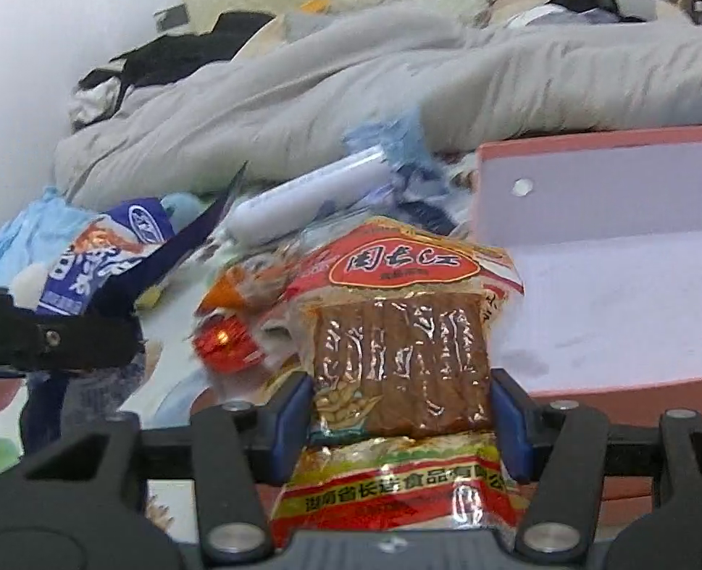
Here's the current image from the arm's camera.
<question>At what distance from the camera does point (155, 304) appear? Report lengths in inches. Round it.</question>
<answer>25 in.</answer>
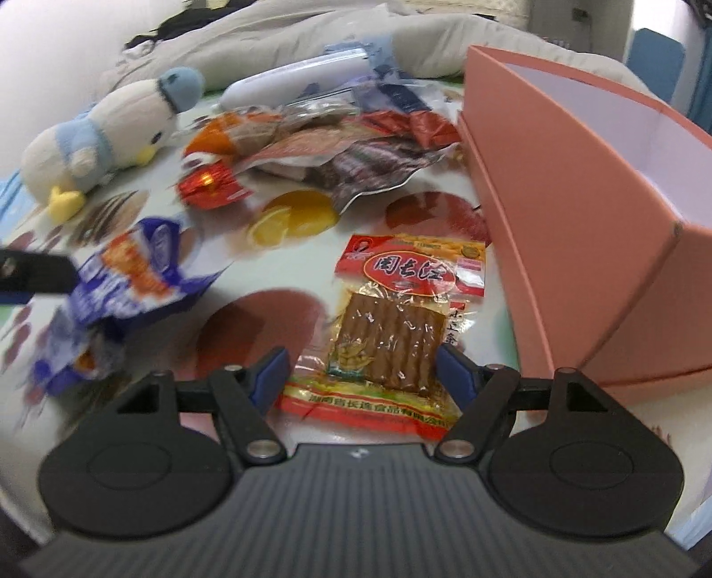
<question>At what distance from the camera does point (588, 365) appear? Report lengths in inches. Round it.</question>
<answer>4 in.</answer>
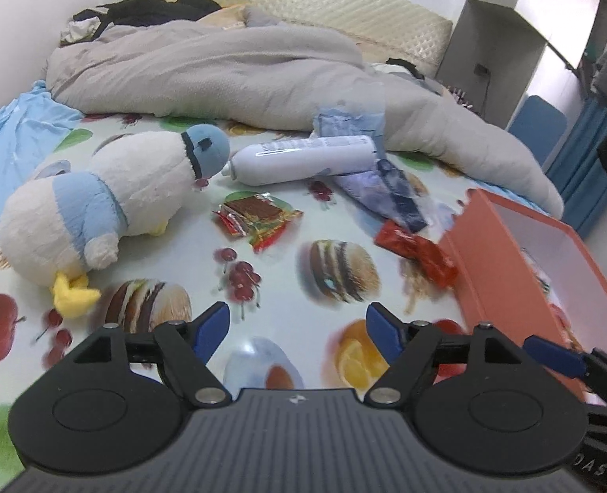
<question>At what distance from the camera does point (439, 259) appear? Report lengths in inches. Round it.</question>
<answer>14 in.</answer>
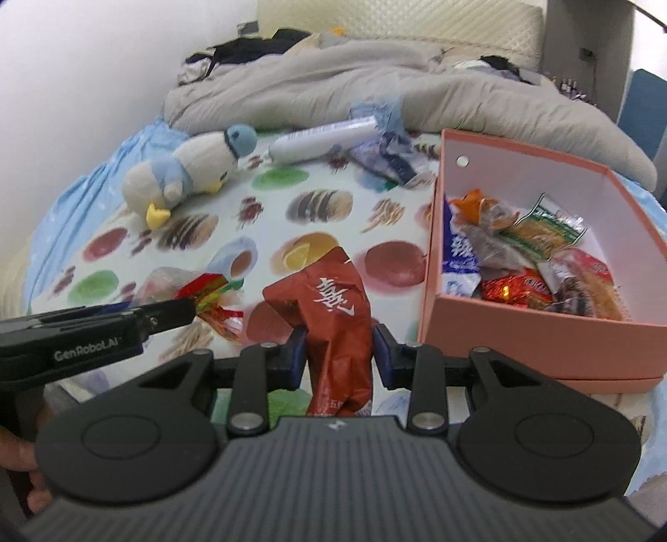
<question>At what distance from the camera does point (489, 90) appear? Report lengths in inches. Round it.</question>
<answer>25 in.</answer>
